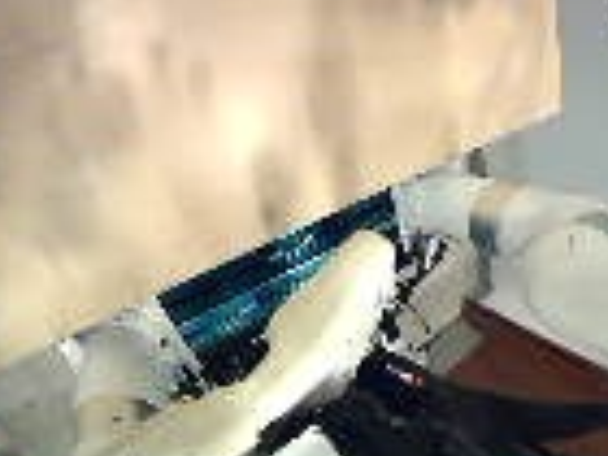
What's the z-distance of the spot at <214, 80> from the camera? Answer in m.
About 0.282 m.
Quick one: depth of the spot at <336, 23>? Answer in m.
I'd say 0.297 m.
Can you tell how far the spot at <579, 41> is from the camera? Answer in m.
Looks like 0.667 m.
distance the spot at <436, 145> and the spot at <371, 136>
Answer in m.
0.105 m or so.
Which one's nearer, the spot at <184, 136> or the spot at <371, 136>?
The spot at <184, 136> is in front.
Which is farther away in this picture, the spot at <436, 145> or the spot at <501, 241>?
The farther one is the spot at <436, 145>.
